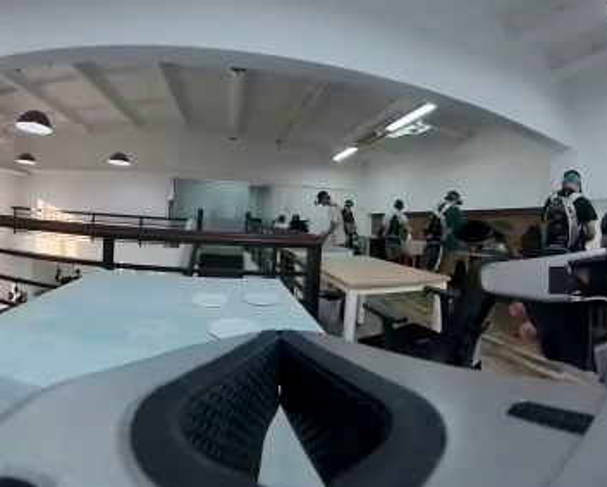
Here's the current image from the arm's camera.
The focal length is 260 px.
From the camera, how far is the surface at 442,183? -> About 5.2 m
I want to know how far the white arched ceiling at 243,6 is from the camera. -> About 1.3 m
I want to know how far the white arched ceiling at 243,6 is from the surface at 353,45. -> About 0.8 m
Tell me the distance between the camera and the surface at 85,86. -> About 3.4 m
